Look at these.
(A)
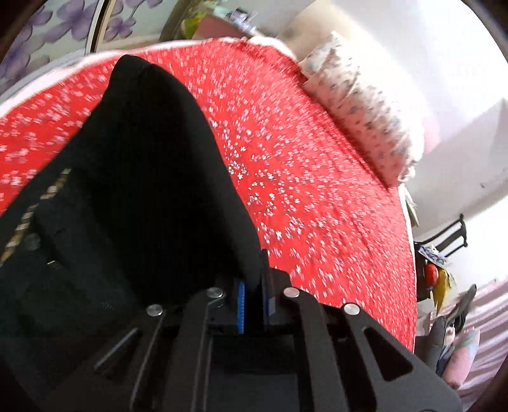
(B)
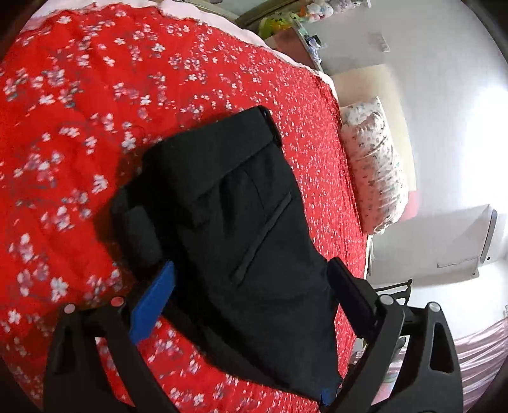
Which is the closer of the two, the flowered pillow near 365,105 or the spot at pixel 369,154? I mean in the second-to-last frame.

flowered pillow near 365,105

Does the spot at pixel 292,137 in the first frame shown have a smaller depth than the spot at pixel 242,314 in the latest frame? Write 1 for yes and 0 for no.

0

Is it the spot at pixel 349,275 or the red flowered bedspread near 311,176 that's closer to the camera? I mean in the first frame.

spot at pixel 349,275

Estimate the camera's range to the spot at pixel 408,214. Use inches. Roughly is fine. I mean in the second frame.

61

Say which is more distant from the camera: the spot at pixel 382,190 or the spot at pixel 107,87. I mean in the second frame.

spot at pixel 382,190

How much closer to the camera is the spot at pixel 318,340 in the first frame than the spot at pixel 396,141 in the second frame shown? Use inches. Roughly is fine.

49

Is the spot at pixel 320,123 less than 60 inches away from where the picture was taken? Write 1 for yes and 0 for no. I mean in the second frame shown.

1

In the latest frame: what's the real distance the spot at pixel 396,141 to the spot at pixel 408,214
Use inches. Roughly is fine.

30

